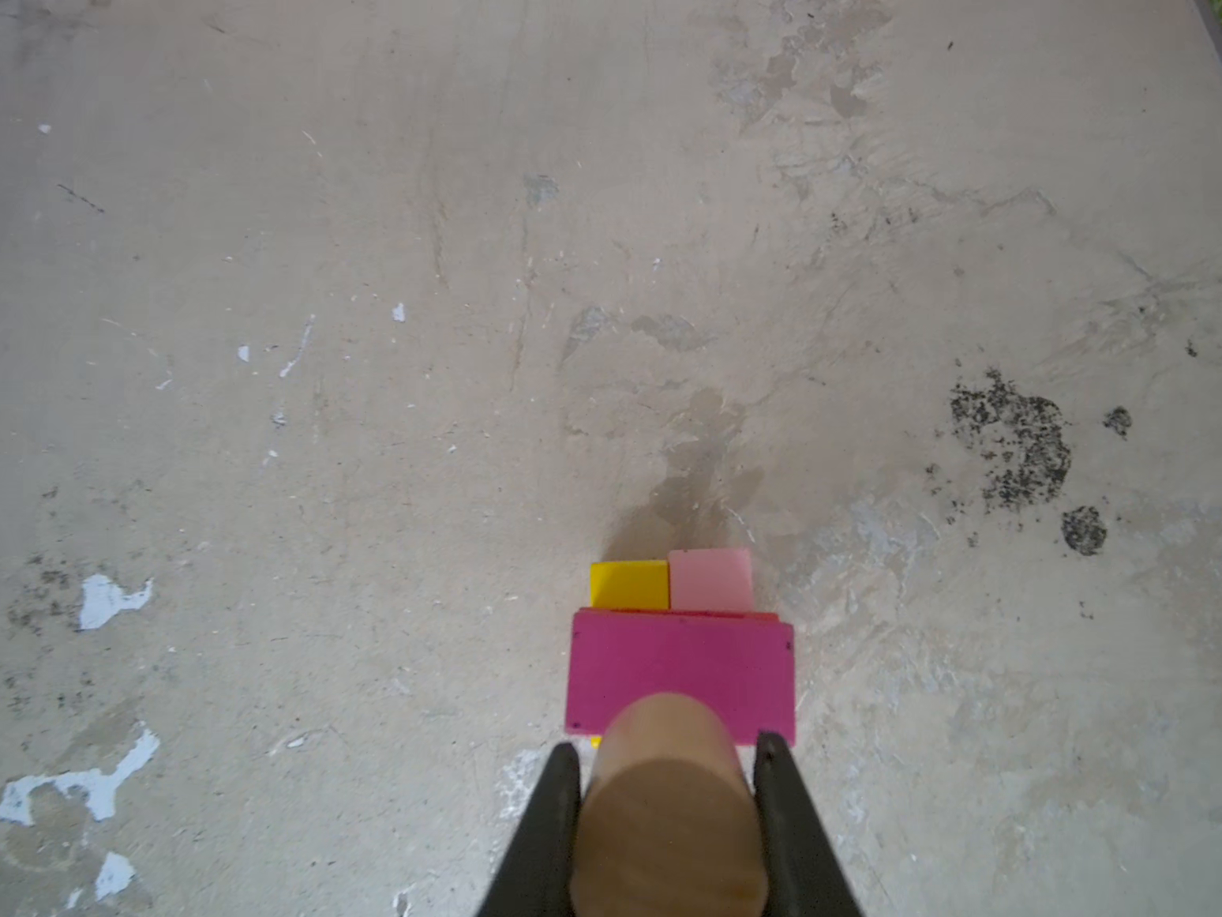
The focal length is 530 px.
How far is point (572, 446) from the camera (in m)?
0.230
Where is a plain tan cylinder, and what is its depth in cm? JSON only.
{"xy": [704, 880], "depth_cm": 7.2}
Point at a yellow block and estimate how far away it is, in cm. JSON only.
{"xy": [625, 584], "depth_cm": 19.1}
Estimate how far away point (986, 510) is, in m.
0.222
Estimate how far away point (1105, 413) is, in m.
0.229
